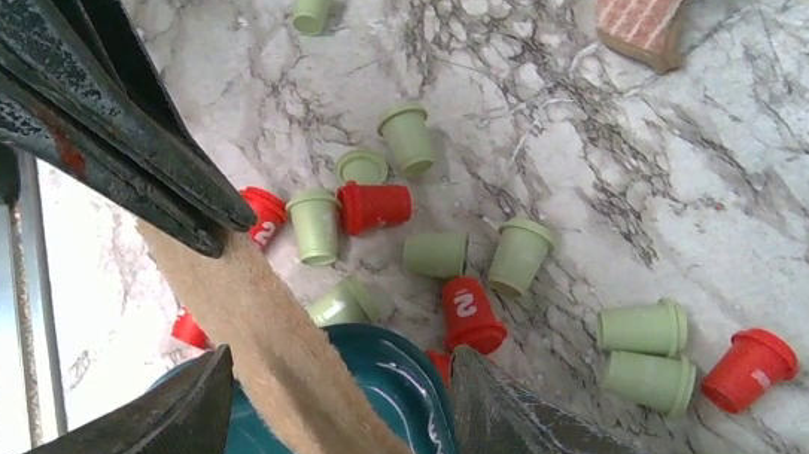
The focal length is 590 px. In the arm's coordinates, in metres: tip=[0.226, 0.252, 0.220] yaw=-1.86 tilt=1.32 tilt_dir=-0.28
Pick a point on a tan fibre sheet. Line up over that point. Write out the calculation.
Tan fibre sheet: pixel (318, 398)
Where the gripper would land: (328, 367)
Gap right in the picture ≈ -0.002 m
Gap up in the picture ≈ -0.009 m
Picture right, in the arm's axes = (cos(yaw), sin(yaw)) = (cos(-1.86), sin(-1.86)) = (-0.285, -0.958)
Picture up, in the arm's axes = (-sin(yaw), cos(yaw)) = (0.958, -0.285)
Move = gap right × picture right + gap up × picture up = -0.002 × (-0.285, -0.958) + (-0.009) × (0.958, -0.285) = (-0.008, 0.004) m
New position = tip + move = (0.226, 0.252) + (-0.008, 0.004) = (0.218, 0.256) m
Length of the move = √((-0.008)² + 0.004²) = 0.009 m
Lined up already (within 0.02 m)? 0.009 < 0.02, so yes
